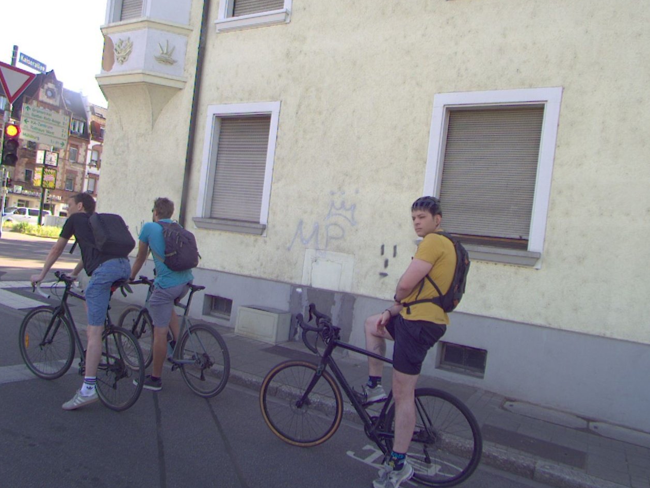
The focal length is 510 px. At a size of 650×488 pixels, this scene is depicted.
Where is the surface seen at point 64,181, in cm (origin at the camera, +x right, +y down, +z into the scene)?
(-3277, -754, 6236)

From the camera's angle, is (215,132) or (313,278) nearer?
(313,278)

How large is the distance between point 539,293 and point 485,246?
2.85ft

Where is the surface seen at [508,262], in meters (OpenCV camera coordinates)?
(2.22, 0.21, 6.31)

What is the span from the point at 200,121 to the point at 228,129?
0.54 m

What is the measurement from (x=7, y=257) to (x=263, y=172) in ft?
41.0

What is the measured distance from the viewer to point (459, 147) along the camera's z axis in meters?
6.92

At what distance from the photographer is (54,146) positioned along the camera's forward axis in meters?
10.6

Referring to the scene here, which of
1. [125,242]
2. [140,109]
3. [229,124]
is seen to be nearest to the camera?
[125,242]

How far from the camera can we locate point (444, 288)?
3.53 m

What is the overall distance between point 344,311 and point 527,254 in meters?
2.54

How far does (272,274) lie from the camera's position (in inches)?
316

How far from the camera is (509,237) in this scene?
21.5 feet

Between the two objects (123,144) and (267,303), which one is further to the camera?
(123,144)

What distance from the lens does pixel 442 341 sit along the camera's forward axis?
11.7 ft

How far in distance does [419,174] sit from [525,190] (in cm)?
134

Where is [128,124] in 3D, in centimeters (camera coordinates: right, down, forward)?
(-383, -224, 976)

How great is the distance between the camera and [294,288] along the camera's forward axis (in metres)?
7.72

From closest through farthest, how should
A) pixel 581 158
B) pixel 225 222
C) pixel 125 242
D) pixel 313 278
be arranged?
pixel 125 242
pixel 581 158
pixel 313 278
pixel 225 222

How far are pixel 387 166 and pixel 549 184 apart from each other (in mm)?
2079

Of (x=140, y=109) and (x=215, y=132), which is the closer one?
(x=215, y=132)

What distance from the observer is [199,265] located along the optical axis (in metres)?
5.02

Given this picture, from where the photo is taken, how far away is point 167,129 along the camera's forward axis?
927 cm
